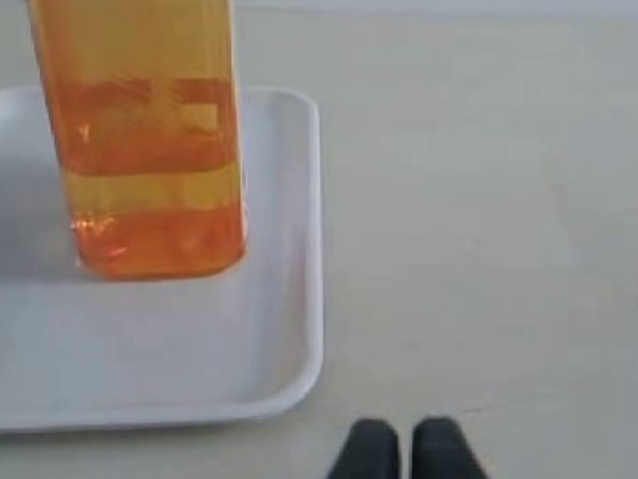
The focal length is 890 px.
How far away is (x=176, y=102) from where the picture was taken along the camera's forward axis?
352 millimetres

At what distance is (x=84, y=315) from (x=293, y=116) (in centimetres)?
19.3

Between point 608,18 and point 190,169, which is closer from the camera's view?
point 190,169

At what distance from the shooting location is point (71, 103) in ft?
1.107

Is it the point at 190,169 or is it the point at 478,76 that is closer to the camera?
the point at 190,169

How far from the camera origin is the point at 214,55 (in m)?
0.346

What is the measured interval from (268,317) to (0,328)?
110 mm

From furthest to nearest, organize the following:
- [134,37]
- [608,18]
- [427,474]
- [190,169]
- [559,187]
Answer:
1. [608,18]
2. [559,187]
3. [190,169]
4. [134,37]
5. [427,474]

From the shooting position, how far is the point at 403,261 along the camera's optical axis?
42.5 centimetres

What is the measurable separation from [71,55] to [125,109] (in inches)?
1.10

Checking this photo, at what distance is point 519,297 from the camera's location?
0.403m

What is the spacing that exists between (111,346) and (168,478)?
3.00 inches

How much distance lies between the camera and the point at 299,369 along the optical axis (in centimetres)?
36.3

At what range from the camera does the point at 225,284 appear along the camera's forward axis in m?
0.412

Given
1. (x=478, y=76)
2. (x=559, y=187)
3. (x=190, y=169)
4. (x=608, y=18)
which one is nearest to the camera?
(x=190, y=169)

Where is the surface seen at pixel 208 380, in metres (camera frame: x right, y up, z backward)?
(-0.044, -0.056, -0.364)

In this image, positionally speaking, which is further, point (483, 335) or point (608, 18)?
point (608, 18)

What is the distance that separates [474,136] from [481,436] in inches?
9.17

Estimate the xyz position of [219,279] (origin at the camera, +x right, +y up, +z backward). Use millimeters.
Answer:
(-45, -18, -414)

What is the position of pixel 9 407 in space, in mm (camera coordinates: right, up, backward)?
(-116, -64, -356)

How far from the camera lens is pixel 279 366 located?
36.9cm

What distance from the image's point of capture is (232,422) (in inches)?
13.63

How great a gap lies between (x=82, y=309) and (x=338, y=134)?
0.628 feet
